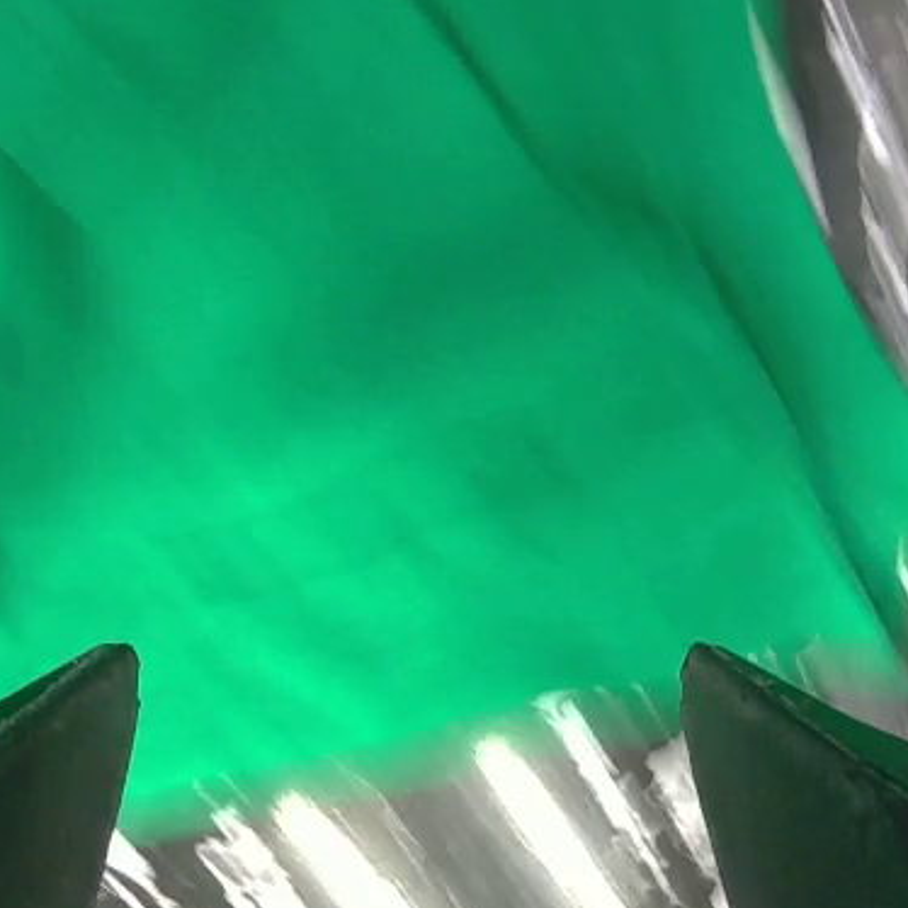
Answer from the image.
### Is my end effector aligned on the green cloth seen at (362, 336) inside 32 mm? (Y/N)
Y

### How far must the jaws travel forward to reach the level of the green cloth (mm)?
71 mm

